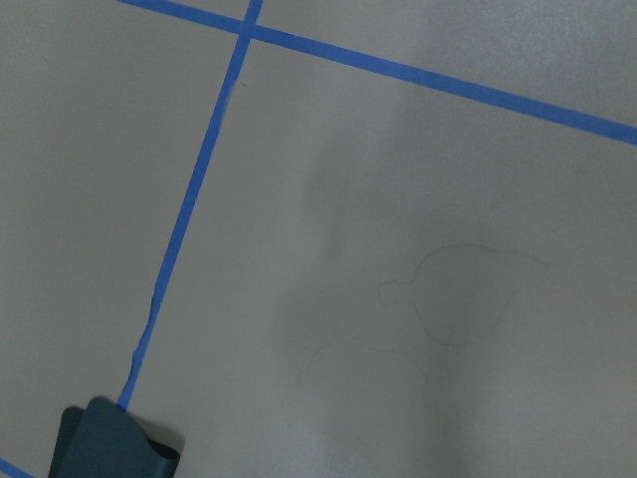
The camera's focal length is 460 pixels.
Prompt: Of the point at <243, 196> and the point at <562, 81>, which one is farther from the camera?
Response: I'd go with the point at <243, 196>.

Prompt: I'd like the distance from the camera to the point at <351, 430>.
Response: Around 32.0 cm.

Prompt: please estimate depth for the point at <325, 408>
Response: It's 32.4 cm away.

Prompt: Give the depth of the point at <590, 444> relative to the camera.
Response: 28.7 cm or so.

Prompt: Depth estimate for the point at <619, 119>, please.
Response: Approximately 28.1 cm.

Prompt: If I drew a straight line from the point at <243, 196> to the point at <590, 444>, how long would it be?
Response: About 28.1 cm, straight-line.

